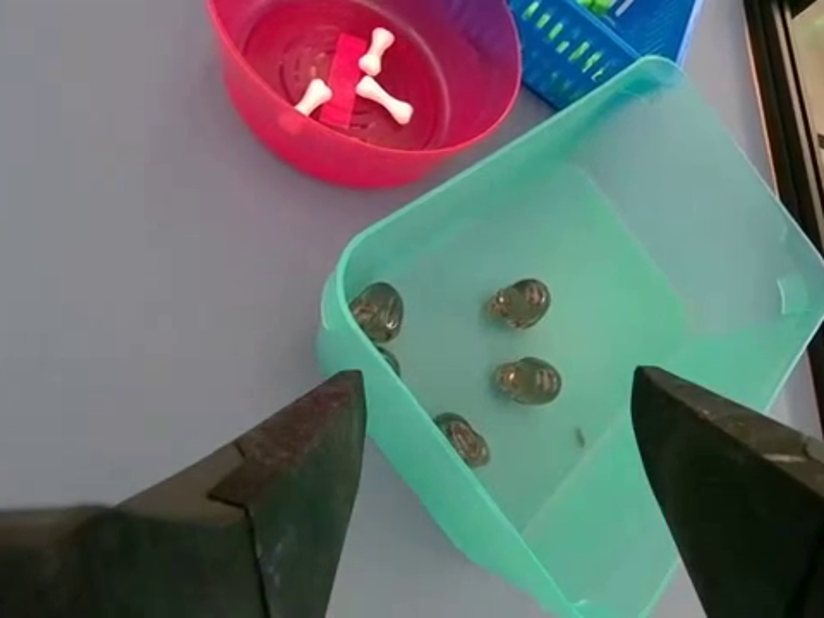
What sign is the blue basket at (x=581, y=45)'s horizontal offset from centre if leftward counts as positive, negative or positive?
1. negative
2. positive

1

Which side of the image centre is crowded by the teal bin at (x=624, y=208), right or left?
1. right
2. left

1

